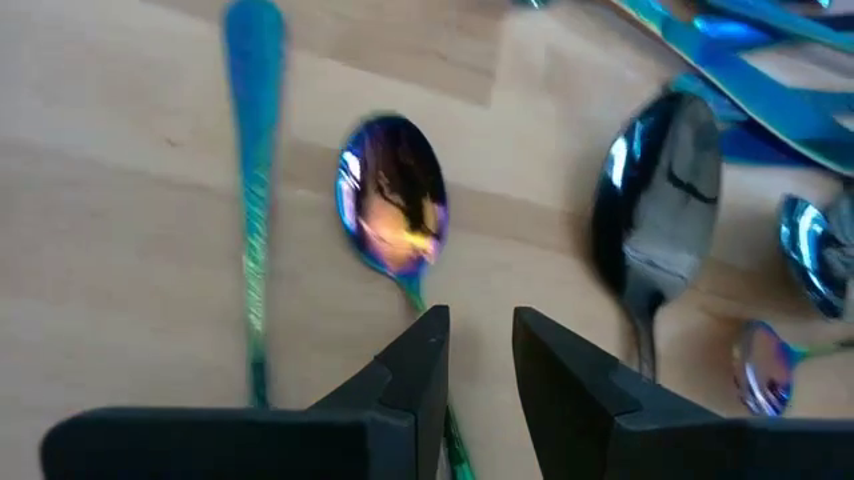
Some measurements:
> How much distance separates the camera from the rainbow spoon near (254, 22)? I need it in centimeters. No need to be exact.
13 centimeters.
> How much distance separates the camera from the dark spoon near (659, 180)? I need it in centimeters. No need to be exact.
13 centimeters.
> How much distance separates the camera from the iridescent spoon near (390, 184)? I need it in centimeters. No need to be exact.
13 centimeters.
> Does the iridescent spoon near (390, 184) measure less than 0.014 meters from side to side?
No.
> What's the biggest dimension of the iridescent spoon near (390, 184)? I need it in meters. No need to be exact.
0.06 meters.
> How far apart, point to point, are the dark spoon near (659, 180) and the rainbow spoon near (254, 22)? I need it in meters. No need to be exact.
0.13 meters.
